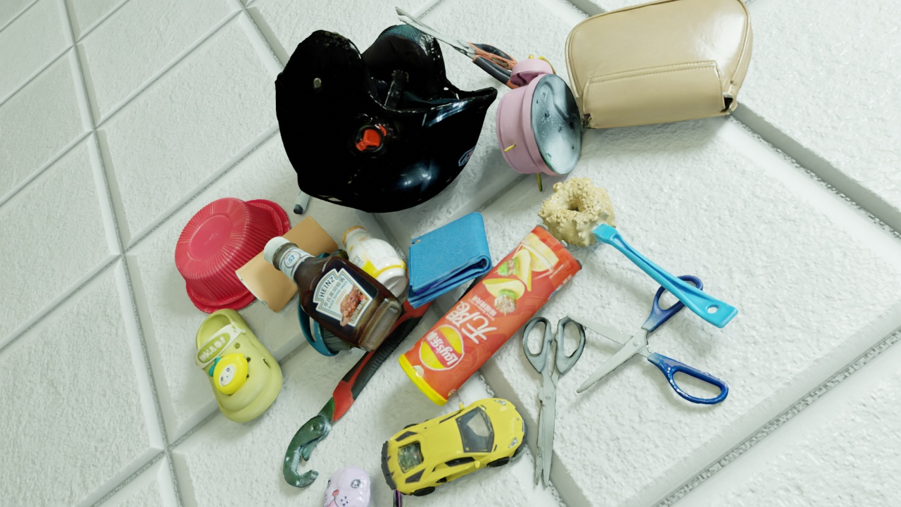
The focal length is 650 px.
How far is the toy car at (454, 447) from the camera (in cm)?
66.4
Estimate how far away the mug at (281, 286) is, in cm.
86.6
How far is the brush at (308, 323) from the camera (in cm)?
81.4
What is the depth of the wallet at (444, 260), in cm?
75.1
